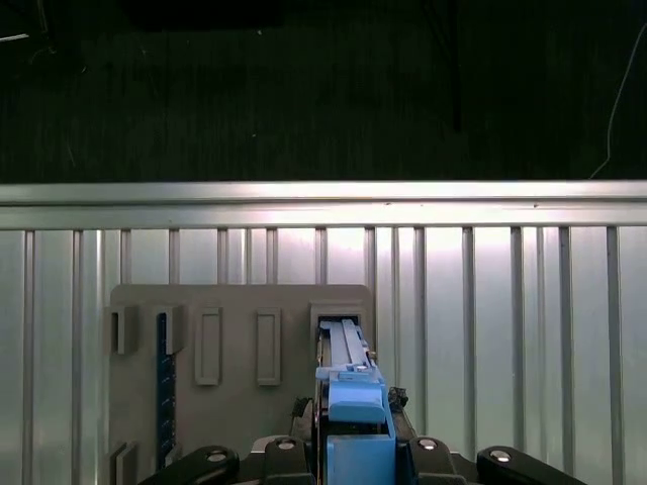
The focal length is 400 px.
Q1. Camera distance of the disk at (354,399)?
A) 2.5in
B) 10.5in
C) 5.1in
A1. C) 5.1in

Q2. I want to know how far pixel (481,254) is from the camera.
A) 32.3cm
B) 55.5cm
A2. A) 32.3cm

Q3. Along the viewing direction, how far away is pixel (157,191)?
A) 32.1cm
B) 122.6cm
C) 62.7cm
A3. A) 32.1cm

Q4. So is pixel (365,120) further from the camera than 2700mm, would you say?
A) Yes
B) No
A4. B) No

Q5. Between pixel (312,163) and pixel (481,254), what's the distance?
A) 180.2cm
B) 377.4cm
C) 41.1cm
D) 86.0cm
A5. D) 86.0cm

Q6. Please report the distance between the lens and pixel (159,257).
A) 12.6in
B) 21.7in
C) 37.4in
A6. A) 12.6in

